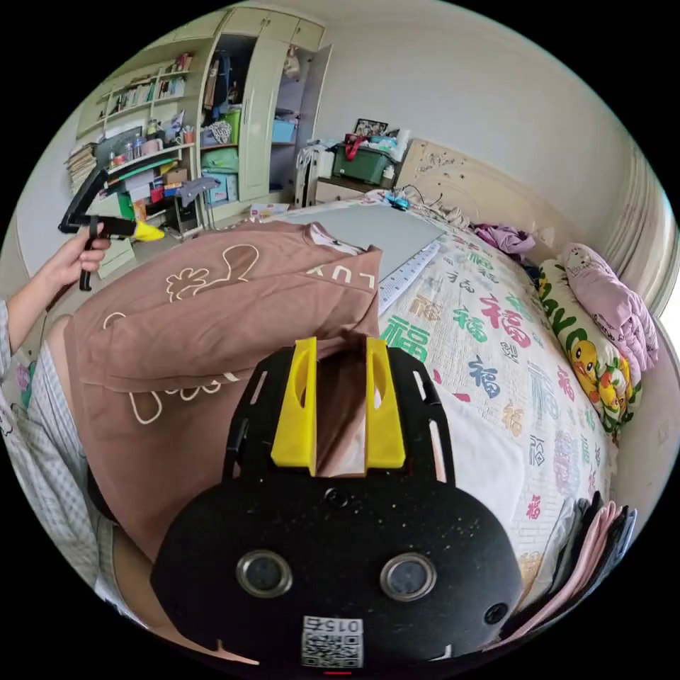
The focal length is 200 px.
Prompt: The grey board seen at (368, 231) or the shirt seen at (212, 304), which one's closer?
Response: the shirt

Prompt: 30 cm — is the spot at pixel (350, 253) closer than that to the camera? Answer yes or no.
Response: no

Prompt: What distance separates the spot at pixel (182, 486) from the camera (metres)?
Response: 0.155 m

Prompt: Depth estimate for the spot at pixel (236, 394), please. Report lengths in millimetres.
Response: 244 mm

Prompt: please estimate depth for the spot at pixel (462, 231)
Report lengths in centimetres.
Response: 130.9 cm

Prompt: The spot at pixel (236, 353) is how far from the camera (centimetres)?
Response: 28.0 cm

